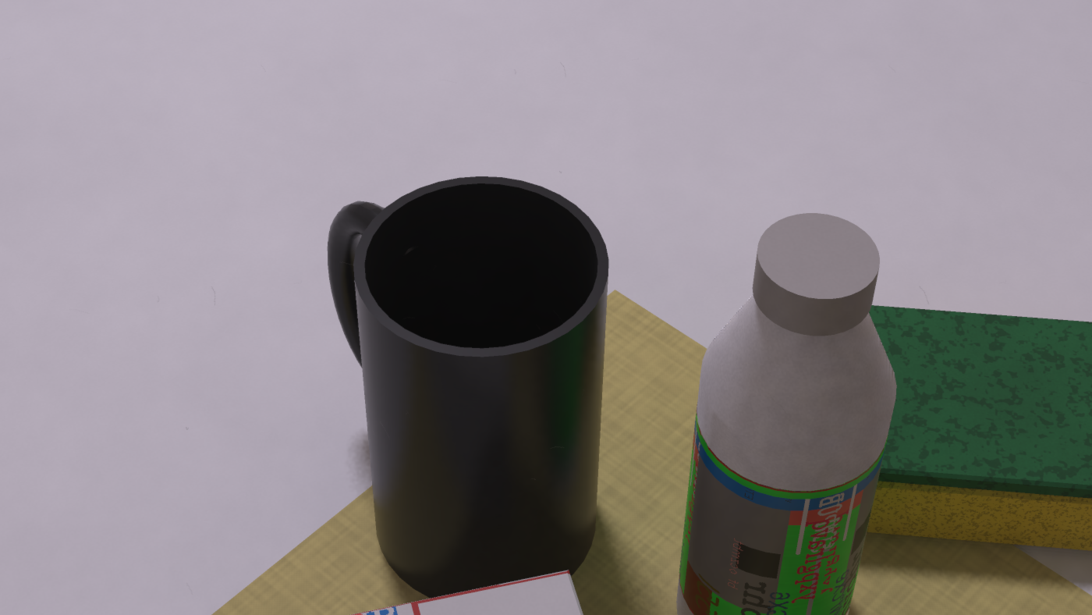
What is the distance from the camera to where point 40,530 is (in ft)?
1.940

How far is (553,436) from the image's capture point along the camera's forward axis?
524 millimetres

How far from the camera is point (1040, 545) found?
588 mm

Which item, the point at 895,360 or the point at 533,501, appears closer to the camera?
the point at 533,501

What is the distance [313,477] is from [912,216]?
0.242 metres

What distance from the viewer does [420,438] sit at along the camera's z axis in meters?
0.521

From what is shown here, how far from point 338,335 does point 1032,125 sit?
281 mm

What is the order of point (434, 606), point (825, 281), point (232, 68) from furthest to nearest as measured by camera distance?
point (232, 68), point (434, 606), point (825, 281)

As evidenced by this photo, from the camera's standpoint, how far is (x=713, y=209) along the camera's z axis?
0.696 meters

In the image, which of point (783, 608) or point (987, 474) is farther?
point (987, 474)

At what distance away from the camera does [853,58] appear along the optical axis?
757 mm

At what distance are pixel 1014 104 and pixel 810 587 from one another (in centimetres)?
28.6

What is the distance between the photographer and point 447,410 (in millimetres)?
508

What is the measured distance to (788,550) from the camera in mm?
510

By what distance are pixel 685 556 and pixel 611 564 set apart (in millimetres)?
42

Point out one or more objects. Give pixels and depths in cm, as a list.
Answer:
- bottle (789, 431): 47.9 cm

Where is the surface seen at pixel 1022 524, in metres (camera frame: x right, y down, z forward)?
(0.146, 0.067, 0.582)

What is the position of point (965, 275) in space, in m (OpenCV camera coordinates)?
(0.149, -0.011, 0.674)
